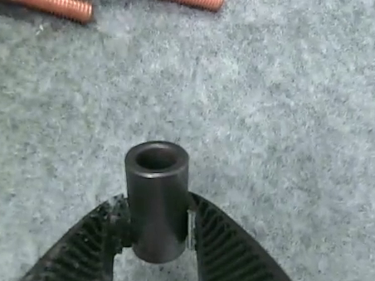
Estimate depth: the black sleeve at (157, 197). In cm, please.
11.2 centimeters
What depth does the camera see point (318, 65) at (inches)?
7.6 inches
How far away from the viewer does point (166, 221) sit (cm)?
11.8 centimeters
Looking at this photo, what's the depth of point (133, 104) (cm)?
15.9 centimeters
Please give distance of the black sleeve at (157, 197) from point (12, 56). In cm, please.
8.4 centimeters
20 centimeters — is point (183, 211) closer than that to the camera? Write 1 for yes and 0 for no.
1
